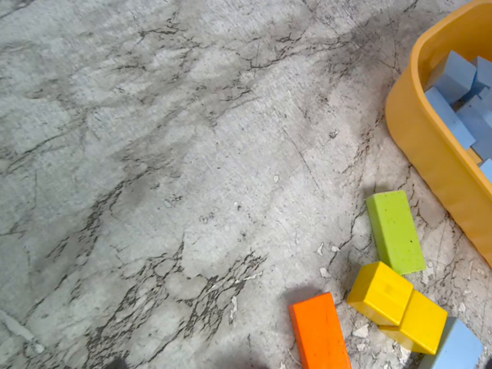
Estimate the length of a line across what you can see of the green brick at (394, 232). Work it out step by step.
Physical span ≈ 3.3 cm
Endpoints: (374, 238), (415, 227)
Apparent span = √((415 - 374)² + (238 - 227)²) = 42 px
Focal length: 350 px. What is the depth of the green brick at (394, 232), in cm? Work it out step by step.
Depth = focal length × physical span / apparent span = 350 × 3.3 / 42 = 27.5 cm
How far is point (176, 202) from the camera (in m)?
0.236
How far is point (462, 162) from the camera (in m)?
0.244
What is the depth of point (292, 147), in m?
0.274
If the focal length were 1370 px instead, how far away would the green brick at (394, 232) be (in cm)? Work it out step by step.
Depth = focal length × physical span / apparent span = 1370 × 3.3 / 42 = 107.6 cm
